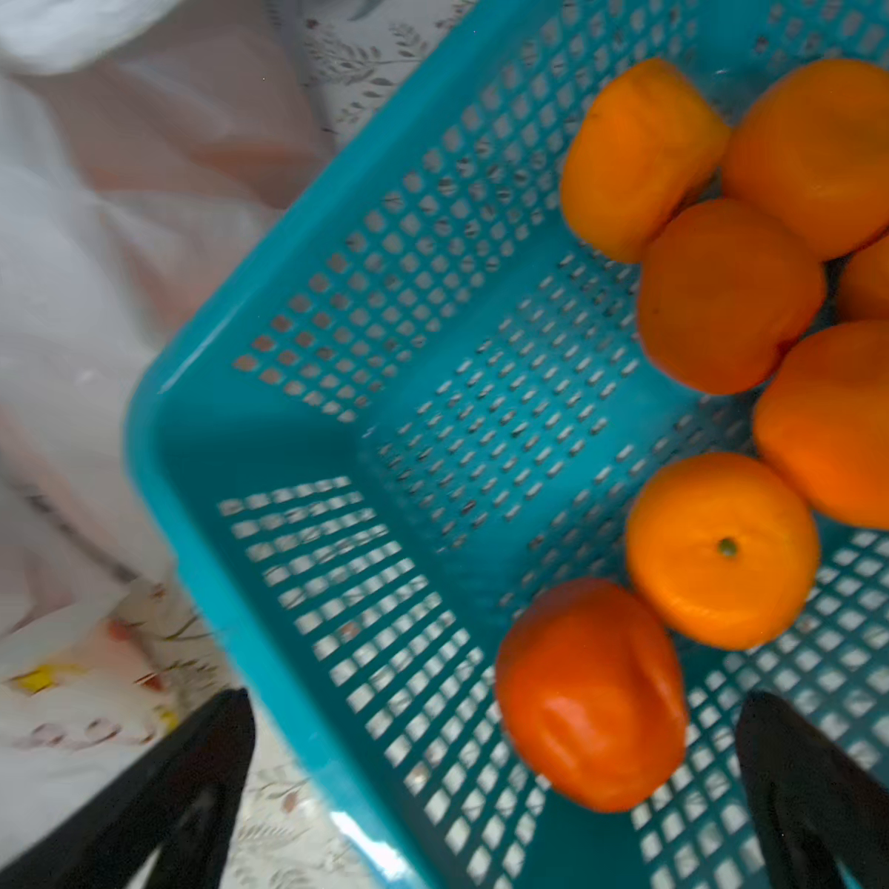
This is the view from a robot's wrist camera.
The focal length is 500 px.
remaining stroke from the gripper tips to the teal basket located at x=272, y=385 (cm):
14
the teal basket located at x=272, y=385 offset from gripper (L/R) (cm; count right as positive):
-10
